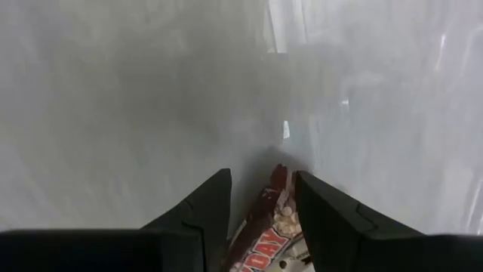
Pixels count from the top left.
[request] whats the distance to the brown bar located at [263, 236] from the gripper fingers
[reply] 0.033 m
